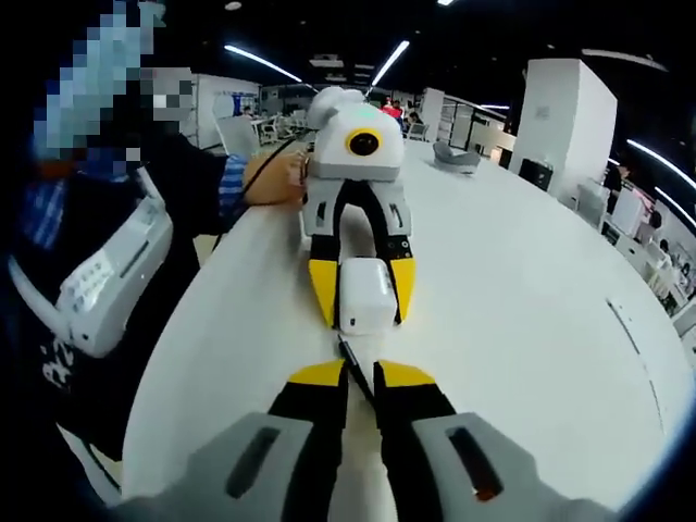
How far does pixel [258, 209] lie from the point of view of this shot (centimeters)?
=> About 31 centimeters.
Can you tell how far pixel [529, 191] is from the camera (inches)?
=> Approximately 31 inches.
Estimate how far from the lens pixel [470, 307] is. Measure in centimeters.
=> About 19 centimeters.
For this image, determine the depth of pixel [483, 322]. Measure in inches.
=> About 7 inches.
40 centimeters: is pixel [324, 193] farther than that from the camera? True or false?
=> false
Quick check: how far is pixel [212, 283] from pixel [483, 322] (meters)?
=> Best guess: 0.25 meters.
